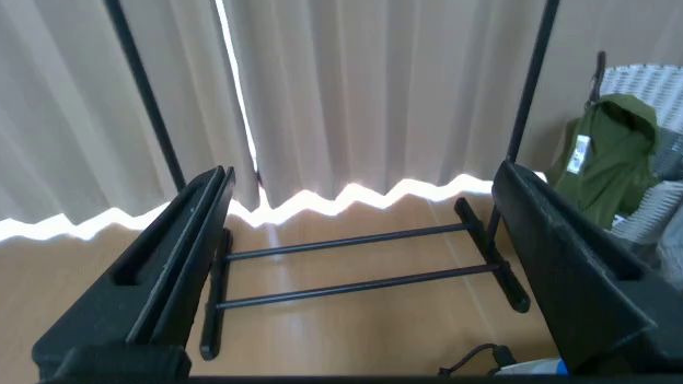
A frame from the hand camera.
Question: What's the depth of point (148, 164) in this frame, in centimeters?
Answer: Approximately 106.0 centimeters.

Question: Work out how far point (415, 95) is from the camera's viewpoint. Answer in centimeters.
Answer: It's about 100.1 centimeters away.

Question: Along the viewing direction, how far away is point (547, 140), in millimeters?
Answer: Maybe 1117 millimeters.

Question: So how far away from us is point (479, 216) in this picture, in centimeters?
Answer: 110.0 centimeters from the camera.

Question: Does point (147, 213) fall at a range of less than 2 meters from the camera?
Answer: yes

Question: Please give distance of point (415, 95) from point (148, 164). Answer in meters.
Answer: It comes to 0.821 meters.

